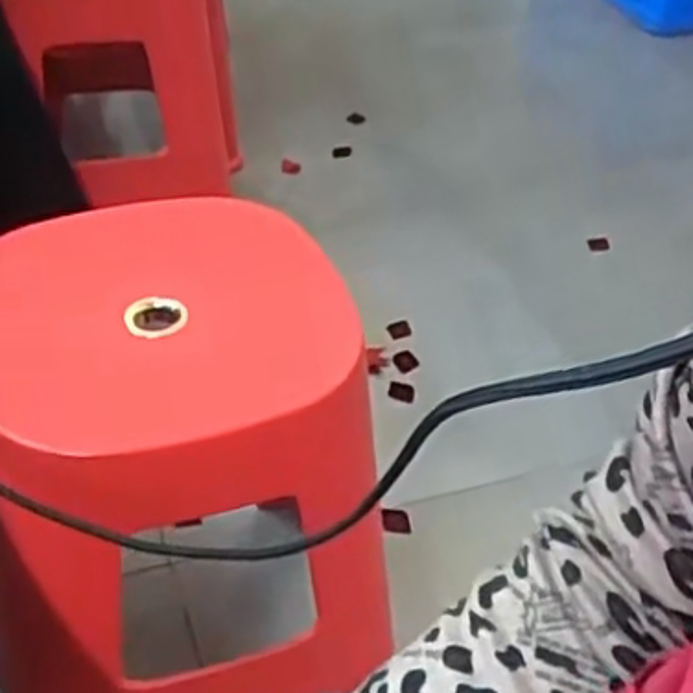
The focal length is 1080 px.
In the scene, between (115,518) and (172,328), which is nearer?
(115,518)

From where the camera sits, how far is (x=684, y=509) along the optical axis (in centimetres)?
32.5

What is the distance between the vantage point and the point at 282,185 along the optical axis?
199.4 centimetres

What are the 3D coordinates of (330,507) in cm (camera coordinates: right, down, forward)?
(-1.2, 11.6, 77.7)

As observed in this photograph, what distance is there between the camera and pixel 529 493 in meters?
1.324

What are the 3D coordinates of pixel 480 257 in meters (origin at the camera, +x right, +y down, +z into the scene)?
(0.229, -0.154, 1.855)

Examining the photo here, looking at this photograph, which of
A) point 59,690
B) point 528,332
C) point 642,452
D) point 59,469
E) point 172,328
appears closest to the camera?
point 642,452

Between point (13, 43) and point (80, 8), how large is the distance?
186 mm

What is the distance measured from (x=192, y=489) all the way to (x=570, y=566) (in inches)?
16.05

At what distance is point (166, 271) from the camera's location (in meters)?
0.833

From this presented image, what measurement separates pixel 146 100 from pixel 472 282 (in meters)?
0.635

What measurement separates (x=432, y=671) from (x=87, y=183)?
1.182 m

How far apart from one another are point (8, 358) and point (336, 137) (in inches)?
50.29

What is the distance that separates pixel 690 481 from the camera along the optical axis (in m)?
0.323

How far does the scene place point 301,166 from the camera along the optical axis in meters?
1.888

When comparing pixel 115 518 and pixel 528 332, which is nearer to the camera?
pixel 115 518

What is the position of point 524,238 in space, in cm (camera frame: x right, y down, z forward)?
(31.6, -19.2, 192.4)

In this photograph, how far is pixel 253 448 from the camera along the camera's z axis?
28.55 inches

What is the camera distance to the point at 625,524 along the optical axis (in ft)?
1.135

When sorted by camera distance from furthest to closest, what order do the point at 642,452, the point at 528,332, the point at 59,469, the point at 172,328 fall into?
the point at 528,332
the point at 172,328
the point at 59,469
the point at 642,452

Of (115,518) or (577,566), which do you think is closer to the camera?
(577,566)

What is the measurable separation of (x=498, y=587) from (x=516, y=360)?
147.5 cm

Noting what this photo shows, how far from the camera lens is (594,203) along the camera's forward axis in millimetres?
2029
